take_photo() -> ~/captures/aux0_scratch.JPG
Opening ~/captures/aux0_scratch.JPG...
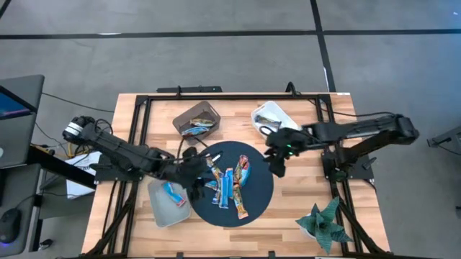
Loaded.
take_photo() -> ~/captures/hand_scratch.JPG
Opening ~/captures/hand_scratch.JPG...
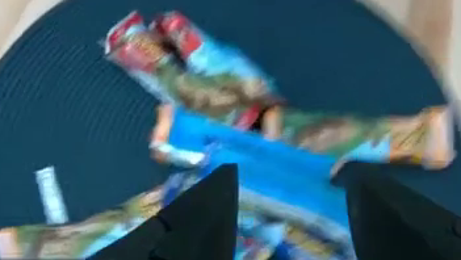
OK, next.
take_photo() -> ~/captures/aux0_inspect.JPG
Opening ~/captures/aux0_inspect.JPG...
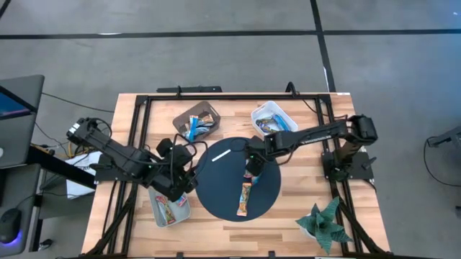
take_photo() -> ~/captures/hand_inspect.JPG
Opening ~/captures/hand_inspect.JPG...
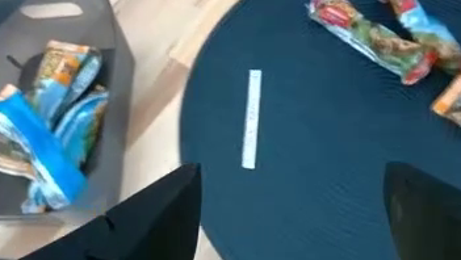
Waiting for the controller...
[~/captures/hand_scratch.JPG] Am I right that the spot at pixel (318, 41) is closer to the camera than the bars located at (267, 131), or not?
no
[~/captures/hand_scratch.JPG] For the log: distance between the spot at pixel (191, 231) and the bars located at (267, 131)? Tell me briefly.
Around 0.240 m, point to point.
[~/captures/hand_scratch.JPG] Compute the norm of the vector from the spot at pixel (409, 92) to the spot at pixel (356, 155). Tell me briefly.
It comes to 0.087 m.
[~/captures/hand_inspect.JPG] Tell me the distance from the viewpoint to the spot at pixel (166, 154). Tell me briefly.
It's 0.395 m away.
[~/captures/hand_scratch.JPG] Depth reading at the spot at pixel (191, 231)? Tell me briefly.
0.070 m or so.
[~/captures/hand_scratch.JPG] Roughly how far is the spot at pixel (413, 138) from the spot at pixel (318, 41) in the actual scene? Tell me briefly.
Around 0.114 m.
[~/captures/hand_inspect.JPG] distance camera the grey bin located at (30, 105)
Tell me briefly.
I'd say 0.377 m.
